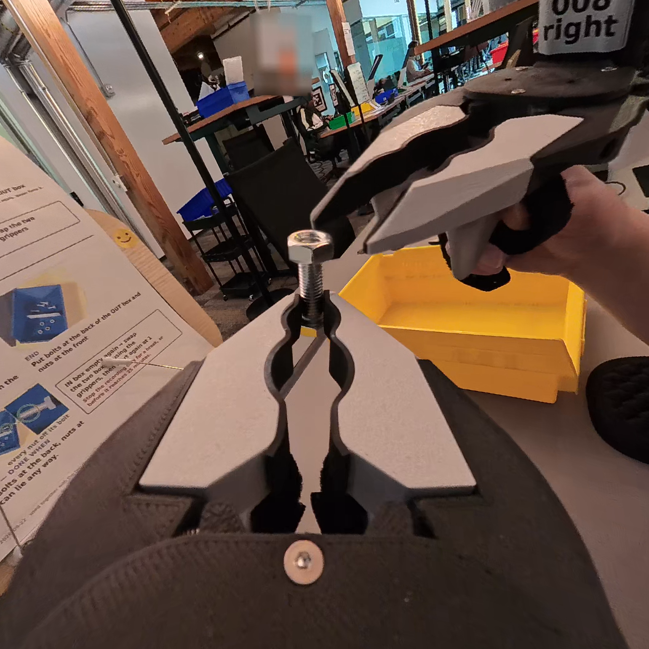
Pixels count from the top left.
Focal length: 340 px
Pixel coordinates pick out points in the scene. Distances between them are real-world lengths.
(1) What's the straight distance from the spot at <136, 354> over to the spot at <121, 202>?
Solution: ~4.80 m.
(2) What's the distance to the spot at <121, 202> from the camera position?
Solution: ~4.23 m.
(3) I need to know which is nearer the camera, the spot at <238, 334> or the spot at <7, 480>.
Solution: The spot at <238, 334>.
